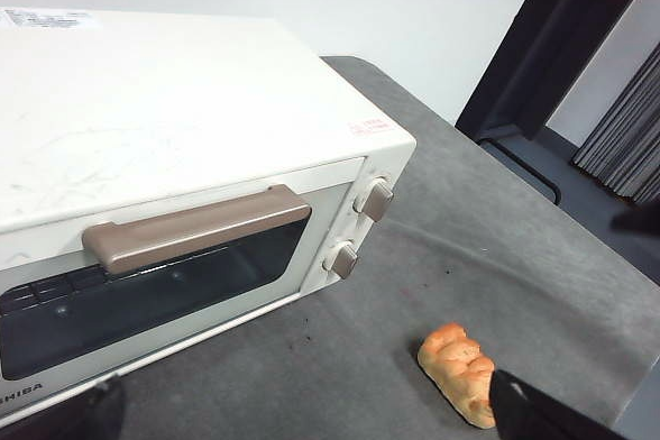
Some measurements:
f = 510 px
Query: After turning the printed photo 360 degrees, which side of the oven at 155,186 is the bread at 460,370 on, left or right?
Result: Right
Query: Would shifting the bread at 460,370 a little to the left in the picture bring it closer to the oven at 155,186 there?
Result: Yes
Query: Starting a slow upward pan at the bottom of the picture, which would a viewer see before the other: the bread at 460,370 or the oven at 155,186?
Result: The bread
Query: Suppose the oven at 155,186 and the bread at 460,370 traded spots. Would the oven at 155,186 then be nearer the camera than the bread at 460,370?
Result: No
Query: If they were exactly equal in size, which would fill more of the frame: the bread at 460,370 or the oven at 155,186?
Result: The oven
